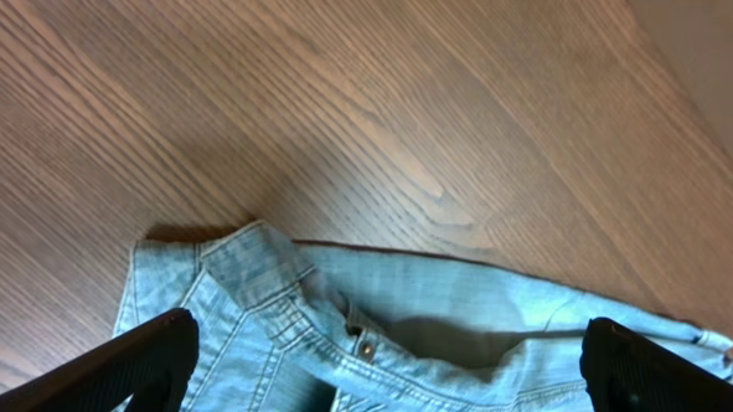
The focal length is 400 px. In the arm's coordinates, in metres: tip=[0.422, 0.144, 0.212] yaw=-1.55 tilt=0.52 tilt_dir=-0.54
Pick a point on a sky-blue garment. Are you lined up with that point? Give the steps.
Sky-blue garment: at (355, 358)
Going straight down, the gripper lands at: (307, 228)
Error right in the image ≈ 0.029 m
Error up in the image ≈ -0.086 m
Image right, in the arm's axes = (cos(yaw), sin(yaw)) = (cos(-1.55), sin(-1.55)) = (0.021, -1.000)
Image up, in the arm's axes = (-sin(yaw), cos(yaw)) = (1.000, 0.021)
Move = error right * image right + error up * image up = 0.029 * (0.021, -1.000) + (-0.086) * (1.000, 0.021) = (-0.085, -0.031) m
Target = tip + move = (0.422, 0.144) + (-0.085, -0.031) = (0.337, 0.113) m
Distance to move = sqrt((-0.085)^2 + (-0.031)^2) = 0.090 m
Lined up (within 0.02 m)? 0.090 >= 0.02, so no
